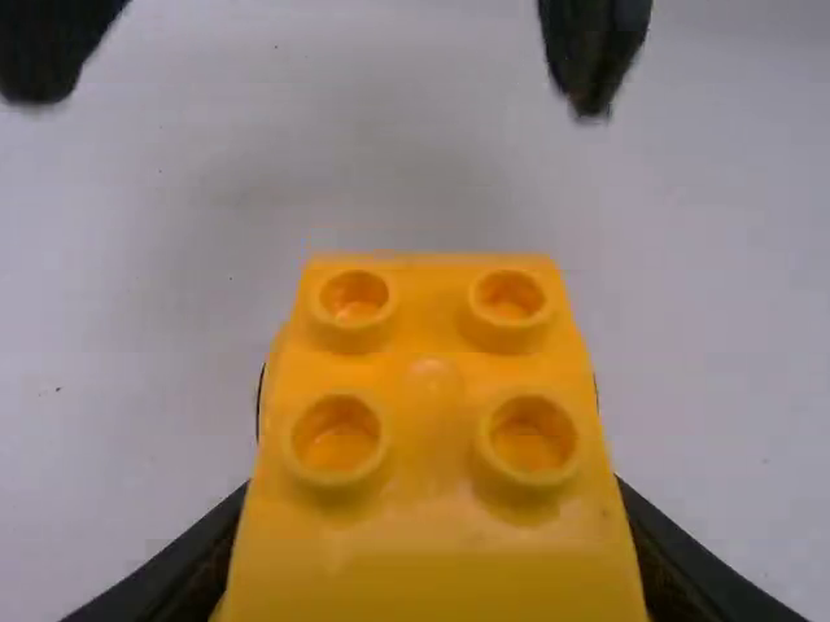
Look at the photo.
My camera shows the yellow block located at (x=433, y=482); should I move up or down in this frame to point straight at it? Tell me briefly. The gripper should go up.
